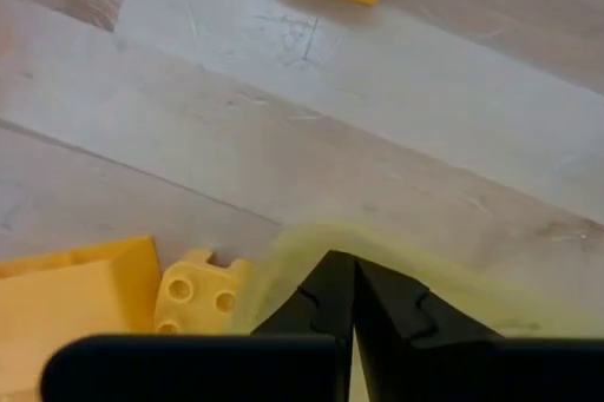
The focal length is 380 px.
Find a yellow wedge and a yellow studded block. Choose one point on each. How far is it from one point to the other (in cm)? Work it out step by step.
Yellow wedge: pixel (46, 322), depth ≈ 11.9 cm
Yellow studded block: pixel (201, 290), depth ≈ 12.8 cm
Offset in the image plane ≈ 4.7 cm
Depth offset = 12.8 − 11.9 = 0.9 cm
Total distance = √(offset in the image plane² + depth offset²) = √(4.7² + 0.9²) = 4.8 cm
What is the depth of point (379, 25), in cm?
13.7
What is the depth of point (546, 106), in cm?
14.2
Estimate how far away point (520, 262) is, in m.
0.15
